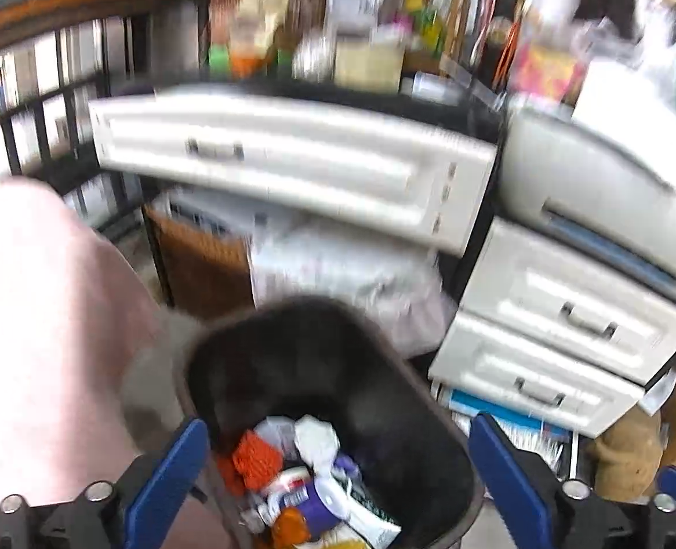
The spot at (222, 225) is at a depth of 754 millimetres.
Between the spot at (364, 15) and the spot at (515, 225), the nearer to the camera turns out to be the spot at (515, 225).
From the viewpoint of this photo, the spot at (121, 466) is 103 millimetres away.
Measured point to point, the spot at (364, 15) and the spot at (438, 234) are 455 millimetres apart.
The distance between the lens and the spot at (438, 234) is 453 millimetres.
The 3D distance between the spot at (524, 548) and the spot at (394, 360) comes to 280 millimetres.
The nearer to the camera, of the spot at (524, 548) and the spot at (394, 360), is the spot at (524, 548).
